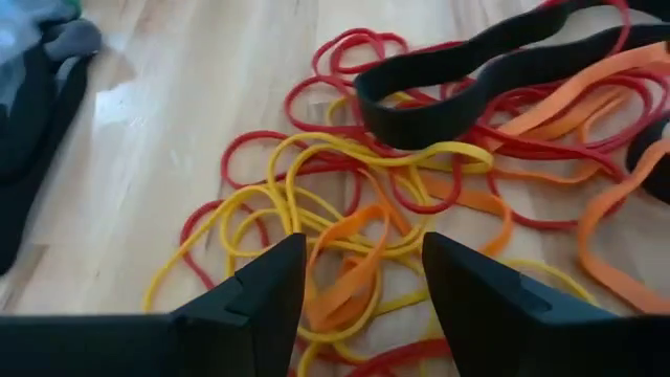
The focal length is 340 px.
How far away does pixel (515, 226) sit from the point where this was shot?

117mm.

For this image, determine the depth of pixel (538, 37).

152mm.

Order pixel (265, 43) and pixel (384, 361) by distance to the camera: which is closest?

Pixel (384, 361).

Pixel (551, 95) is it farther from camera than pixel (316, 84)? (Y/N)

N.

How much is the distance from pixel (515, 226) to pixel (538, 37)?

94mm.

